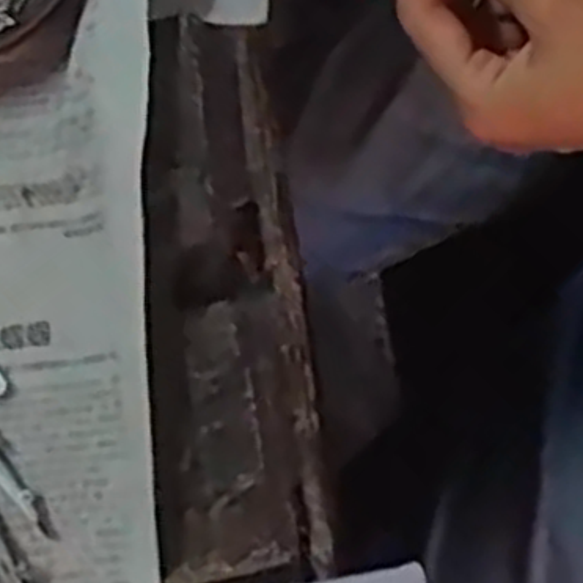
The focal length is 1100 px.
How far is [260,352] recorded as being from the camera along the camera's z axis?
1.188 ft

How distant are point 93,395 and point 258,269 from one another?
0.211 feet

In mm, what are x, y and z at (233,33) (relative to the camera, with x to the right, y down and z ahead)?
(-20, -89, 380)

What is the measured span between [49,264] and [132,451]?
6.7 centimetres

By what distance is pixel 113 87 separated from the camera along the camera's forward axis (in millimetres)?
367

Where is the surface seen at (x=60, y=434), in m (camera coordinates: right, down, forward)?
(-0.071, 0.043, 0.370)

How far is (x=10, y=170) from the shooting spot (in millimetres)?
381

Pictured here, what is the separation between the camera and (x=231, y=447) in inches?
13.58

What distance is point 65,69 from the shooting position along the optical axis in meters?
0.377

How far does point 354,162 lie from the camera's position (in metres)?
0.452

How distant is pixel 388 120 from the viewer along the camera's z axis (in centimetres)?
45.0

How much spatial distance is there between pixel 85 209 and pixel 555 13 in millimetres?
167

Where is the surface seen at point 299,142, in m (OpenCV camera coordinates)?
(0.003, -0.061, 0.452)

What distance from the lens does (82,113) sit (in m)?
0.371

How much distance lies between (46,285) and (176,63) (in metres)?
0.083

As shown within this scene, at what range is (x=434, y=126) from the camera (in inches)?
17.77
